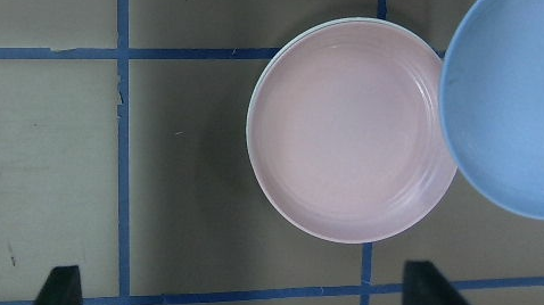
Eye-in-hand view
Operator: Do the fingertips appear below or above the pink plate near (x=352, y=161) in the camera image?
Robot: below
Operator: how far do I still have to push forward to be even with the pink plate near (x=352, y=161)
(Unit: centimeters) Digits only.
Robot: 34.7
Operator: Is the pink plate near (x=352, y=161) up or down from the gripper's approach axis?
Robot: down
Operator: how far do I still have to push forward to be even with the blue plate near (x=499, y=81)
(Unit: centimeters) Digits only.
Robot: 30.5
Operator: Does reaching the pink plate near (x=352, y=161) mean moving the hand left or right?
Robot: right
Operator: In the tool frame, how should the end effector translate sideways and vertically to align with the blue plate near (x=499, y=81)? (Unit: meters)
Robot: right: 0.252, up: 0.029
